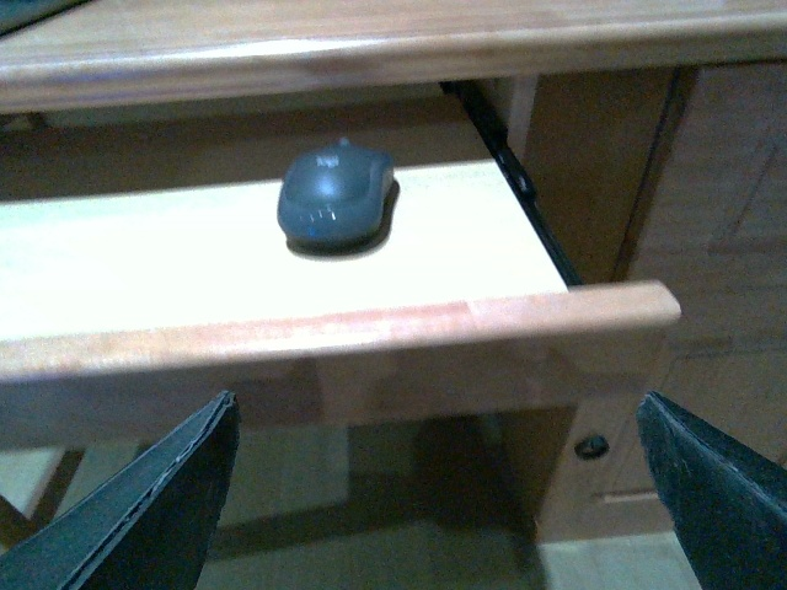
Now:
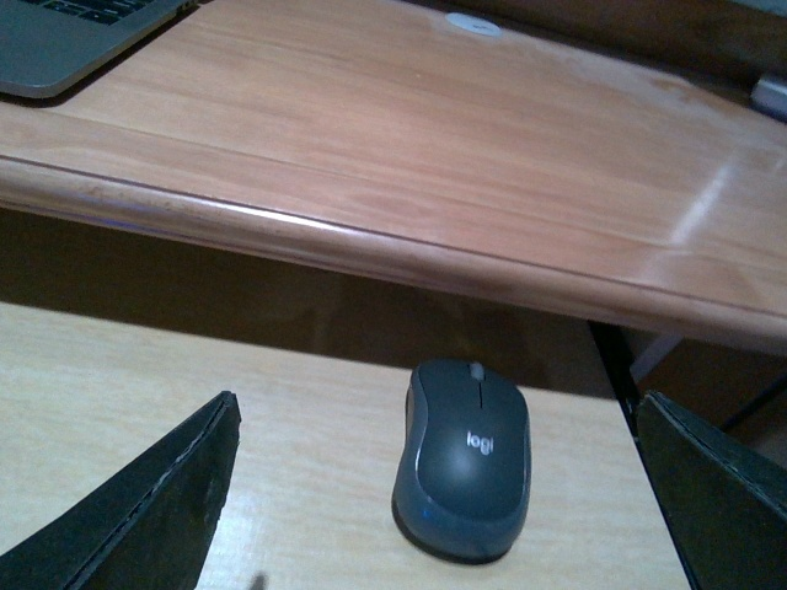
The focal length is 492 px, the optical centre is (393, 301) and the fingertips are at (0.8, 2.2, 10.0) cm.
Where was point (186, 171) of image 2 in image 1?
[86, 51]
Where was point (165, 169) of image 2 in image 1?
[68, 52]
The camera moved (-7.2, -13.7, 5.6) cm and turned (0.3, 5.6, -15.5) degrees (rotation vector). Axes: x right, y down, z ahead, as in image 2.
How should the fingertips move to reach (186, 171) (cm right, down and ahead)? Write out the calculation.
Same point in image 1: (86, 51)
Lens distortion: small
With the camera's turn undone = (86, 51) rotated by (-0.3, -5.6, 15.5) degrees = (101, -45)
Shift in y = -45 - 171 = -216 px
Pixels from centre = -45 - 301 = -346 px
Depth = (focal length · move down - pixels from centre · move ahead) / shift = (492 · (-13.7) - (-346) · 5.6) / (-216) = (-6740.4 - (-1937.6)) / (-216) = -4802.8 / (-216) = 22.2 cm
Right of the camera ≈ -9.5 cm
Down from the camera ≈ -5.9 cm
Offset = (right, down, depth) - fingertips = (-9.5, -5.9, 22.2) - (0.8, 2.2, 10.0) = (-10.3, -8.1, 12.2) cm
Between the fingers? no
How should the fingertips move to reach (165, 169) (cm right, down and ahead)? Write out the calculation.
Same point in image 1: (68, 52)
Lens distortion: small
With the camera's turn undone = (68, 52) rotated by (-0.3, -5.6, 15.5) degrees = (82, -50)
Shift in y = -50 - 169 = -219 px
Pixels from centre = -50 - 301 = -351 px
Depth = (focal length · move down - pixels from centre · move ahead) / shift = (492 · (-13.7) - (-351) · 5.6) / (-219) = (-6740.4 - (-1965.6)) / (-219) = -4774.8 / (-219) = 21.8 cm
Right of the camera = (x - centre x) · depth / focal length = (165 - 393) · 21.8 / 492 = -10.1 cm
Down from the camera = (y - centre y) · depth / focal length = (169 - 301) · 21.8 / 492 = -5.8 cm
Offset = (right, down, depth) - fingertips = (-10.1, -5.8, 21.8) - (0.8, 2.2, 10.0) = (-10.9, -8.0, 11.8) cm
Between the fingers? no
